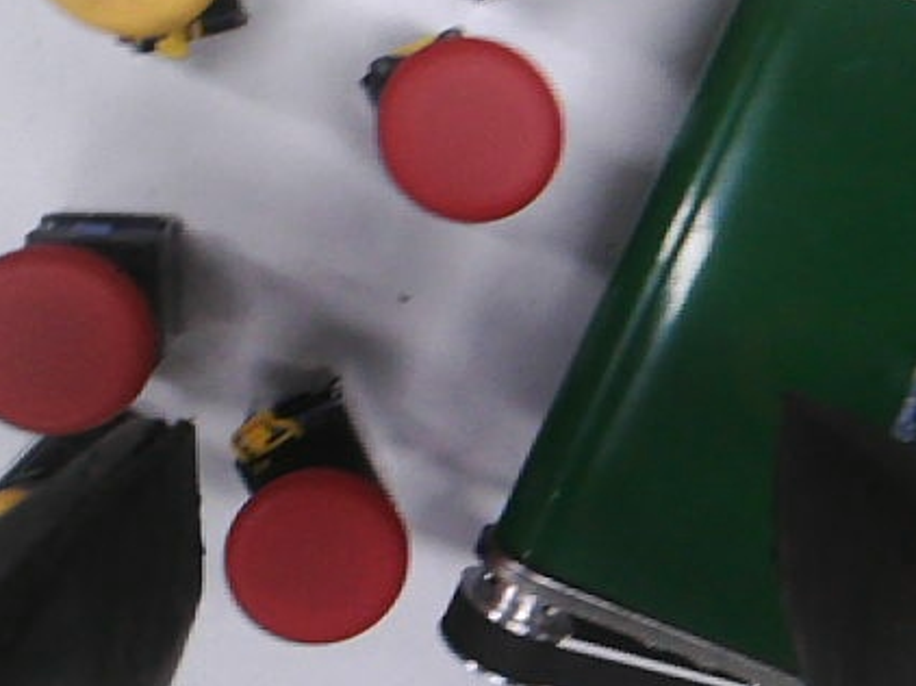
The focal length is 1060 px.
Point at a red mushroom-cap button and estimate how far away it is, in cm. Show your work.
Location: (317, 545)
Opposite edges: (226, 554), (406, 554)
Size in the image = 406 - 226 = 180 px
True size: about 3.7 cm
Distance from the camera = focal length * true size / size in the image = 1060 * 3.7 / 180 = 21.8 cm
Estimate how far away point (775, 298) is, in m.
0.234
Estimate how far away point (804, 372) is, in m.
0.237
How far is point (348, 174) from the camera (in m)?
0.287
